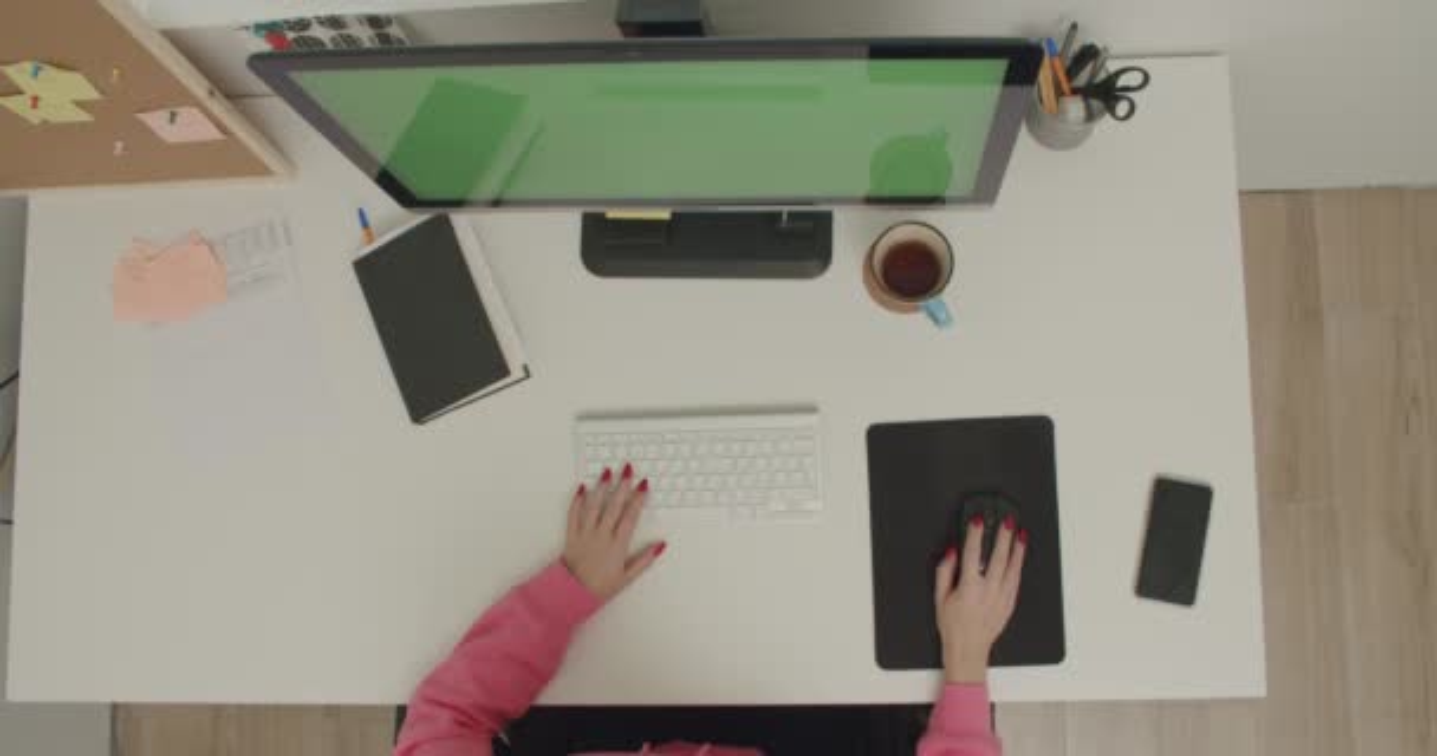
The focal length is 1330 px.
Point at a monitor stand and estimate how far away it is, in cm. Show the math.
Position in the image: (707, 244)
Edge pixels: (582, 244), (830, 244)
Span in the image = 830 - 582 = 248 px
Real span: about 28.2 cm
Distance = focal length * real span / span in the image = 1330 * 28.2 / 248 = 151.2 cm
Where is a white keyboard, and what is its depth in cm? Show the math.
Position in the image: (712, 459)
Edge pixels: (577, 445), (821, 471)
Span in the image = sqrt((821 - 577)^2 + (471 - 445)^2) = 245 px
Real span: about 27.3 cm
Distance = focal length * real span / span in the image = 1330 * 27.3 / 245 = 148.2 cm
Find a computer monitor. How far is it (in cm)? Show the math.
Position in the image: (670, 124)
Edge pixels: (251, 67), (1017, 124)
Span in the image = sqrt((1017 - 251)^2 + (124 - 67)^2) = 768 px
Real span: about 71.8 cm
Distance = focal length * real span / span in the image = 1330 * 71.8 / 768 = 124.3 cm
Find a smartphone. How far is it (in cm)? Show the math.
Position in the image: (1175, 542)
Edge pixels: (1166, 601), (1185, 483)
Span in the image = sqrt((1185 - 1166)^2 + (601 - 483)^2) = 120 px
Real span: about 12.9 cm
Distance = focal length * real span / span in the image = 1330 * 12.9 / 120 = 143.0 cm
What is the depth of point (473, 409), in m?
1.525
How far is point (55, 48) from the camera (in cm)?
131.6
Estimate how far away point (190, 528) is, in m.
1.543
